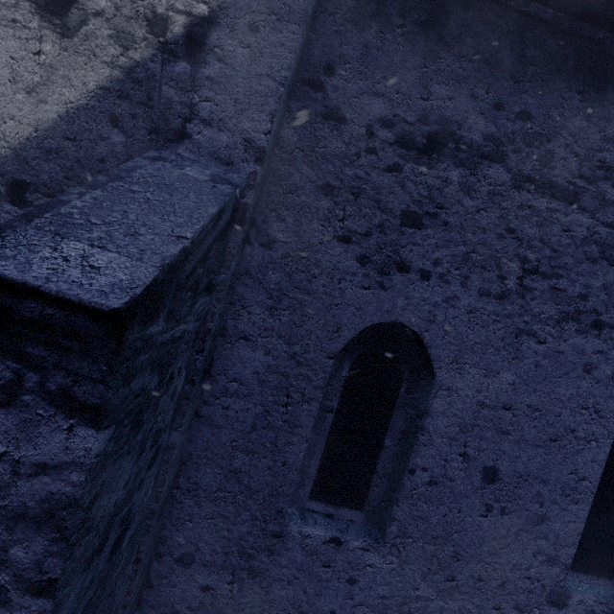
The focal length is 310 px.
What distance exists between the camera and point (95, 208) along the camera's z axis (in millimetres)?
1548

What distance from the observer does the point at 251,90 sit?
93.0 inches

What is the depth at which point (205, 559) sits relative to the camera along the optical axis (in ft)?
9.50

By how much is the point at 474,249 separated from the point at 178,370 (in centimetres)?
275

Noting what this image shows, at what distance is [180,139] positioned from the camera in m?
2.35

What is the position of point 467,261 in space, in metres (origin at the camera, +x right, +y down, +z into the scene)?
(1.51, -0.43, 2.88)

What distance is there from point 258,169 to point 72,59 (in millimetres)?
1577

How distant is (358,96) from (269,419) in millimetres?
3050

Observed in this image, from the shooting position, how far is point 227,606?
293 cm

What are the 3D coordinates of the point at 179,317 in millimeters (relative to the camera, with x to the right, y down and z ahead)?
(-744, 59, 1797)

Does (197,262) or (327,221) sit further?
(327,221)

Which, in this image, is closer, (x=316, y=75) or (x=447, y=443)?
(x=316, y=75)

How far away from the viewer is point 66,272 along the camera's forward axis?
1.21 meters

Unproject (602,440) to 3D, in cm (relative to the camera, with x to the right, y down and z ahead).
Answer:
(292, 132, 304)

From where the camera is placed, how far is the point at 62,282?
46.1 inches

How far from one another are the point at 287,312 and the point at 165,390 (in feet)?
3.99

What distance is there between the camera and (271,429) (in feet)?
9.40

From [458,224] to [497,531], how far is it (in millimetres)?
3025

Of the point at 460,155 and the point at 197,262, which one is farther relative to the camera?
the point at 460,155

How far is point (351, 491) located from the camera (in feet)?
10.3

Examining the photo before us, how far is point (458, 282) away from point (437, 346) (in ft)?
2.08

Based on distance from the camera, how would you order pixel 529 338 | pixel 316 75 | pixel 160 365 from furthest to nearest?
pixel 529 338 > pixel 316 75 > pixel 160 365

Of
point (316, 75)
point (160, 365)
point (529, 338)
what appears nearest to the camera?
point (160, 365)
